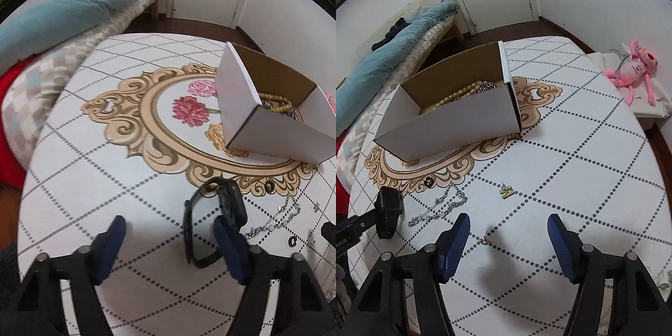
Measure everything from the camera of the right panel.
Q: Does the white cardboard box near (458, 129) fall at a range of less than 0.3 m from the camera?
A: Yes
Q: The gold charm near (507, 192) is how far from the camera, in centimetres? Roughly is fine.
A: 15 cm
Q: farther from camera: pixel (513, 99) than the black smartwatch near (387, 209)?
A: No
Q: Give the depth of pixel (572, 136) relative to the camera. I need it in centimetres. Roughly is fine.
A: 16 cm
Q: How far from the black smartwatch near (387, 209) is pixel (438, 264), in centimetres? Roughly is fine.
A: 14 cm
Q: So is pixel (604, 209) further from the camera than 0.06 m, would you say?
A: Yes
